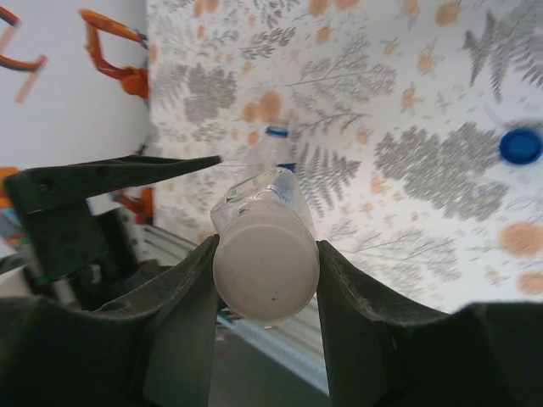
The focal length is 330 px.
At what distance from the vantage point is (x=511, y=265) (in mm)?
292

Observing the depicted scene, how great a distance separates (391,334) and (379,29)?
0.37 meters

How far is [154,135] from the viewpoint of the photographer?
2.374 ft

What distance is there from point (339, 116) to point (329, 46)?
84mm

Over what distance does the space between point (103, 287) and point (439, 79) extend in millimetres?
333

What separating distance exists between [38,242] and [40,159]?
0.59m

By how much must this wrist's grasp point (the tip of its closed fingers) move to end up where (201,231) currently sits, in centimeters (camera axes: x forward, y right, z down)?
(48.9, -13.5, 3.6)

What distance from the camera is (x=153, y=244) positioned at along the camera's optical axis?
788 mm

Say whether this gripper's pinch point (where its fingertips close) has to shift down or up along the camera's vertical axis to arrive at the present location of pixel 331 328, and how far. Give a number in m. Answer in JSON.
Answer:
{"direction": "down", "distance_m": 0.021}

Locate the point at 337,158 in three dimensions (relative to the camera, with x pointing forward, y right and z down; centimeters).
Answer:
(40.6, 7.8, -5.4)

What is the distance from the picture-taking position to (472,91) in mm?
297

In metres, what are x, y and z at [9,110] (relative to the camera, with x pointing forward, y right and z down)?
(0.604, -0.482, -0.168)

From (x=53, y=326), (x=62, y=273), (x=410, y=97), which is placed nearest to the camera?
(x=53, y=326)

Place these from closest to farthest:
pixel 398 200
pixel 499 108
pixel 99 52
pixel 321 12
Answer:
pixel 499 108
pixel 398 200
pixel 321 12
pixel 99 52

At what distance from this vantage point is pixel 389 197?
36.5 centimetres

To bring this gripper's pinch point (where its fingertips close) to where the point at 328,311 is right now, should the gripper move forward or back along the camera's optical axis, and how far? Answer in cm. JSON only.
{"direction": "back", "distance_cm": 3.8}

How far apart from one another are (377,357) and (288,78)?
0.43m

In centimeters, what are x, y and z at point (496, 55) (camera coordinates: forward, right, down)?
(28.1, 19.0, -12.5)

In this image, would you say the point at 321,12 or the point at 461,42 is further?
the point at 321,12

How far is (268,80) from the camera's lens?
0.47 metres

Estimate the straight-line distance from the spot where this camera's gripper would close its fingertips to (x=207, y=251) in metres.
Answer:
0.04

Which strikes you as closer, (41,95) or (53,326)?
(53,326)

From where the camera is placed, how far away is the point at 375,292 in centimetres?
8.6

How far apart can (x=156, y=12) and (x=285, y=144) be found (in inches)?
17.20

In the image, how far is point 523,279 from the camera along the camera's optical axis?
0.941 feet

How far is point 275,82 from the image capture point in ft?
1.51

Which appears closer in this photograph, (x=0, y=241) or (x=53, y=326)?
(x=53, y=326)
